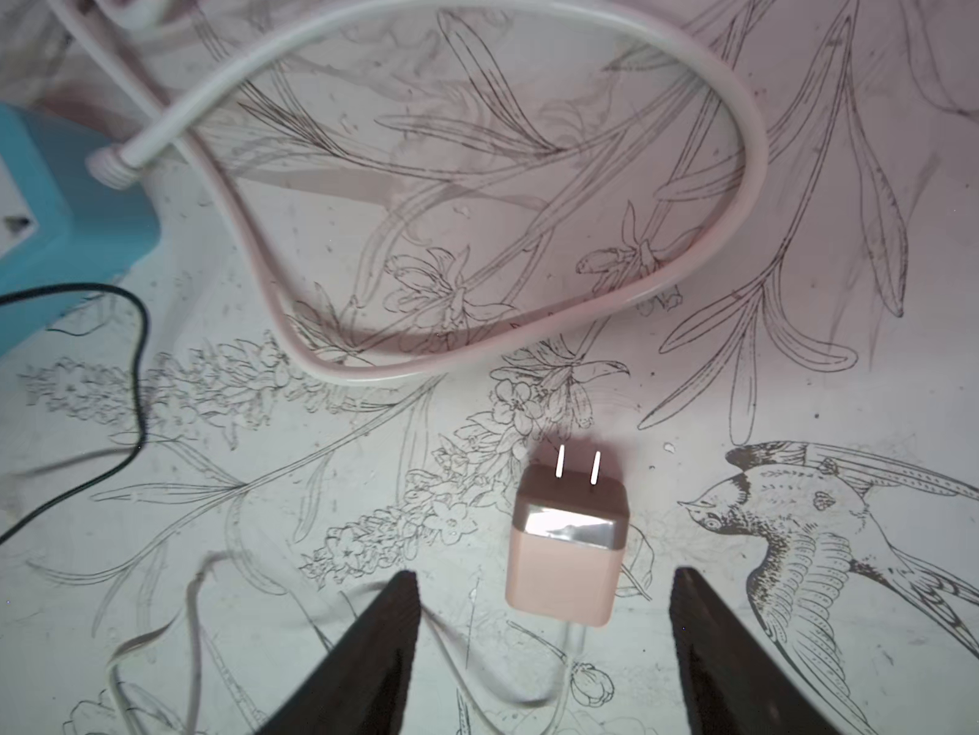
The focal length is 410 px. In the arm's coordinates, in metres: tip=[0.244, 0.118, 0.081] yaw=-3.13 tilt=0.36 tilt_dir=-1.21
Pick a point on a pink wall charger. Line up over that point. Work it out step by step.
Pink wall charger: at (567, 550)
Where the gripper would land: (565, 493)
Offset right in the image ≈ 0.002 m
Offset up in the image ≈ -0.017 m
Image right, in the arm's axes = (cos(yaw), sin(yaw)) = (cos(-3.13), sin(-3.13)) = (-1.000, -0.012)
Image up, in the arm's axes = (-sin(yaw), cos(yaw)) = (0.012, -1.000)
Move = offset right × image right + offset up × image up = 0.002 × (-1.000, -0.012) + (-0.017) × (0.012, -1.000) = (-0.002, 0.017) m
New position = tip + move = (0.244, 0.118) + (-0.002, 0.017) = (0.242, 0.135) m
Distance to move = √((-0.002)² + 0.017²) = 0.017 m
Lined up before the move (within 0.02 m)? 0.017 < 0.02, so yes
